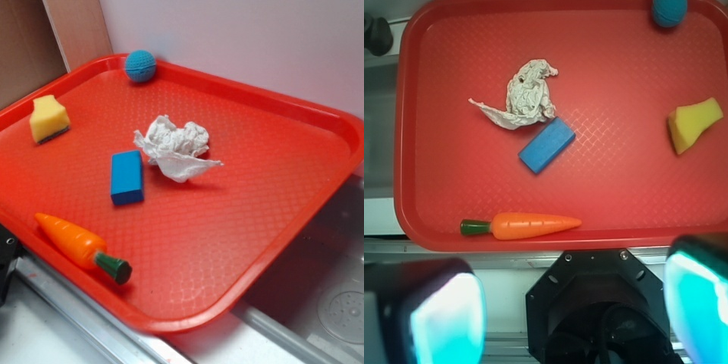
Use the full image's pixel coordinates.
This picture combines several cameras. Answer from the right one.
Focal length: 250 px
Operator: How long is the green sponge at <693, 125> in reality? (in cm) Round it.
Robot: 7cm
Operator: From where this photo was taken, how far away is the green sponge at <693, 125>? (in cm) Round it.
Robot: 28cm
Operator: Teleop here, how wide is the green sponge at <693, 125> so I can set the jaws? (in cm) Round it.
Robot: 4cm
